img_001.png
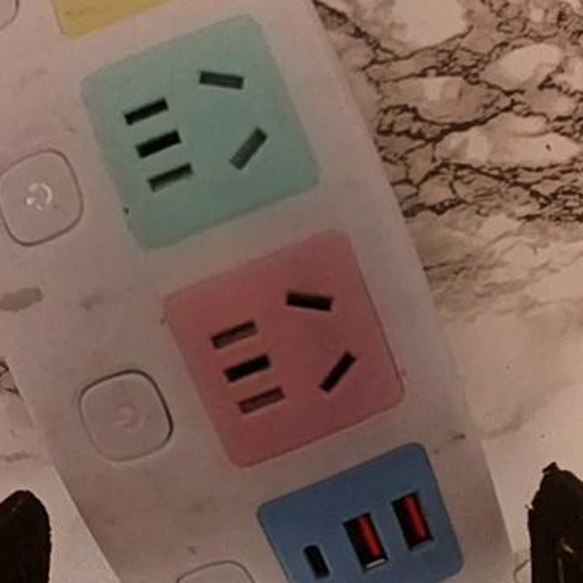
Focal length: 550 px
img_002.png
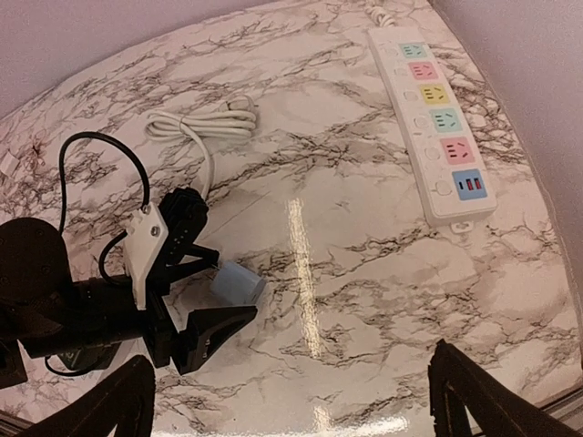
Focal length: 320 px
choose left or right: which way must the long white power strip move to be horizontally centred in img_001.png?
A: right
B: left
A
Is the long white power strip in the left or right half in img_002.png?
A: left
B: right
B
